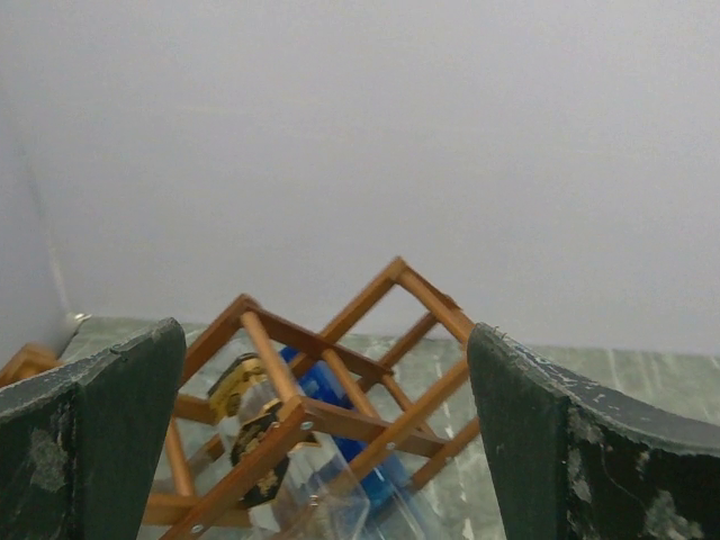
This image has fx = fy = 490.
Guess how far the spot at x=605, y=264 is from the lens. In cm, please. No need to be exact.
About 67 centimetres
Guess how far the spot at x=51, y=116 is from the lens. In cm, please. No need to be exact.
About 55 centimetres
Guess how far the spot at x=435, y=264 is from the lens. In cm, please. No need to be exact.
About 67 centimetres
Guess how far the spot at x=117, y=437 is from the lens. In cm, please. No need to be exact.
About 10 centimetres
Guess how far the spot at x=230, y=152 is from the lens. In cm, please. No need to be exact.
About 58 centimetres
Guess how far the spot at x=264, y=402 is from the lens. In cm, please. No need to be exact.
About 38 centimetres
